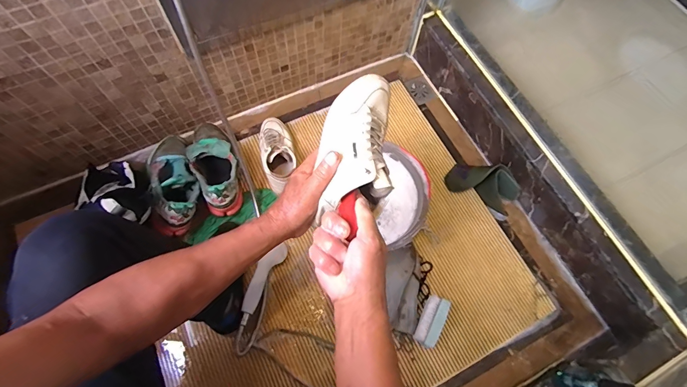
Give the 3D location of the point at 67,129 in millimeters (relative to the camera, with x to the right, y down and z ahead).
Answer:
(-707, -163, 890)

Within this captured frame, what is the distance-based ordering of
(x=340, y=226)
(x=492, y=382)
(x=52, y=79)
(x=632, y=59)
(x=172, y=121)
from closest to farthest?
(x=340, y=226)
(x=52, y=79)
(x=492, y=382)
(x=172, y=121)
(x=632, y=59)

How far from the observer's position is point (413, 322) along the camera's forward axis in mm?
851

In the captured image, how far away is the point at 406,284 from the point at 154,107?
0.810 metres

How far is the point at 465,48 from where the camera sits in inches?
40.71

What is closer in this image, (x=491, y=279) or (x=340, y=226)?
(x=340, y=226)

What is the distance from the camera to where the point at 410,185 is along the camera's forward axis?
855mm

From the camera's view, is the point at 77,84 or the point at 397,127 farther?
the point at 397,127

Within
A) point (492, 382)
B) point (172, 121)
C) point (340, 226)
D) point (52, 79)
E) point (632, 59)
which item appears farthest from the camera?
point (632, 59)

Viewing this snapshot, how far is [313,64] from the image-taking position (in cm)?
107.1

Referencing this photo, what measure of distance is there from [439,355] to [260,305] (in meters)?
0.451

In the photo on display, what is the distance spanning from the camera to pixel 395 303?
857 mm

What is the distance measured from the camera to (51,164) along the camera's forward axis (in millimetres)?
942

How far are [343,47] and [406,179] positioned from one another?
484mm

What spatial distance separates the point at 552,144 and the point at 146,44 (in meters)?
1.007

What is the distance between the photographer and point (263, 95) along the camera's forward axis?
1092mm

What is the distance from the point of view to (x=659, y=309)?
2.525 ft

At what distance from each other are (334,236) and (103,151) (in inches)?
35.87

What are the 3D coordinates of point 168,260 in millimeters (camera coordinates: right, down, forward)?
(-214, 82, 425)

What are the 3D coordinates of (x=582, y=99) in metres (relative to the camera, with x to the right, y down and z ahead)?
(0.823, -0.325, 1.200)

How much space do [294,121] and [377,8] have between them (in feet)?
1.332

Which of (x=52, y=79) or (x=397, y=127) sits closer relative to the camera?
(x=52, y=79)

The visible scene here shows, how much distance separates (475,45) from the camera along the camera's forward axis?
3.411ft
